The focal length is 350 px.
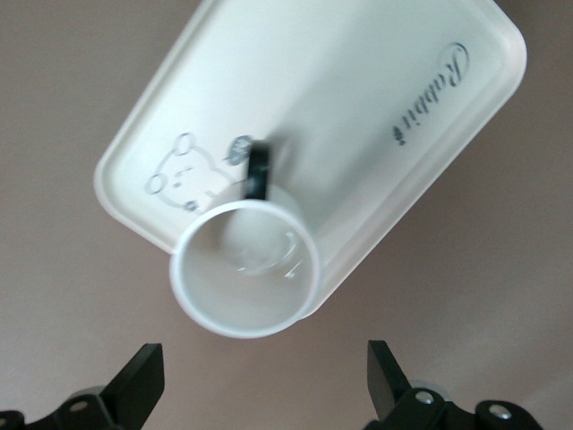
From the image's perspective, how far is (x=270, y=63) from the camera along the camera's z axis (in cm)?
26.4

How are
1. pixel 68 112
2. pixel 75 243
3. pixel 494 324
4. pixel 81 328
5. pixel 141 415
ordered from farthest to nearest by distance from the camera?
pixel 494 324
pixel 81 328
pixel 75 243
pixel 68 112
pixel 141 415

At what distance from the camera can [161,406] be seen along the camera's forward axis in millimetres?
353

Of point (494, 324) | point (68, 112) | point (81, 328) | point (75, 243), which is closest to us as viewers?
point (68, 112)

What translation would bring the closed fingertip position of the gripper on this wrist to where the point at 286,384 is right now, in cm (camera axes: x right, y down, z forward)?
(0.7, 10.7, 18.8)

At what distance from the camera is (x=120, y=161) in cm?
27.9

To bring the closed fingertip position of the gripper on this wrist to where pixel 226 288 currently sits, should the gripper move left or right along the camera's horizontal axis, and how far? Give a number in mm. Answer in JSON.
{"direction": "left", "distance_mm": 39}

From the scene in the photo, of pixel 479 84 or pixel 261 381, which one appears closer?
pixel 479 84

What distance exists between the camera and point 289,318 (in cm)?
23.3

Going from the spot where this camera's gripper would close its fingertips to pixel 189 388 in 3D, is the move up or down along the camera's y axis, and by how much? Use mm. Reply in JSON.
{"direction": "down", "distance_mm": 109}

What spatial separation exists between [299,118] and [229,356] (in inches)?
9.19

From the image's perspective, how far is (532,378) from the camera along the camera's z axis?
0.37 metres

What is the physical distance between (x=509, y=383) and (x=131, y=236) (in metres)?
0.41

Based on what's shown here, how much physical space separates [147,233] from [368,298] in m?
0.21

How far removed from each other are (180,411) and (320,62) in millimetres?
359

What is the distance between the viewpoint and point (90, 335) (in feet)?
1.07

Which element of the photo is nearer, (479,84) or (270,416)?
(479,84)

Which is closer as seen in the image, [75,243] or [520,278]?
[75,243]

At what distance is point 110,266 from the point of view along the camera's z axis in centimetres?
30.7

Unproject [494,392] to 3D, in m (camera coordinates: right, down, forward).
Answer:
(0.221, 0.187, 0.370)

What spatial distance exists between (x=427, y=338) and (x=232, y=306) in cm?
21.0

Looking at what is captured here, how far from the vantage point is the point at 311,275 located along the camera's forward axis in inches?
9.29

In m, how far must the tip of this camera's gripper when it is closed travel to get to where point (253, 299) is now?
0.11

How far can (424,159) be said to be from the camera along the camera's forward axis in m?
0.29

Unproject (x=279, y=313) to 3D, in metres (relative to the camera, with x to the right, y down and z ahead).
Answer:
(-0.007, 0.067, 0.246)

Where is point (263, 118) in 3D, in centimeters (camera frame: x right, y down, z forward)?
(-2.0, -8.0, 27.6)

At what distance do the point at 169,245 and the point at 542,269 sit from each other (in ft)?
1.14
